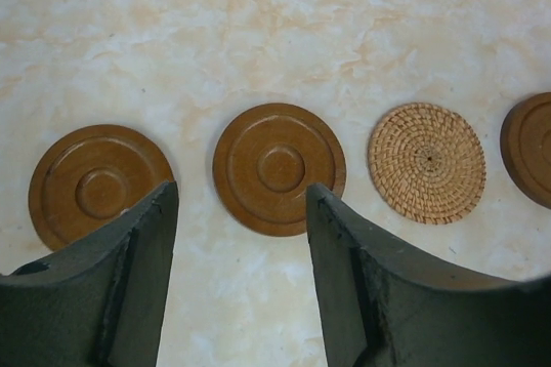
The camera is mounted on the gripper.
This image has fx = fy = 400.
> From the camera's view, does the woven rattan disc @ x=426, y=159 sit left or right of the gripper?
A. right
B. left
A.
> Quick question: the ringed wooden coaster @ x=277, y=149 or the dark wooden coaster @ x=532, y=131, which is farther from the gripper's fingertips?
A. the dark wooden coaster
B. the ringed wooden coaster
A.
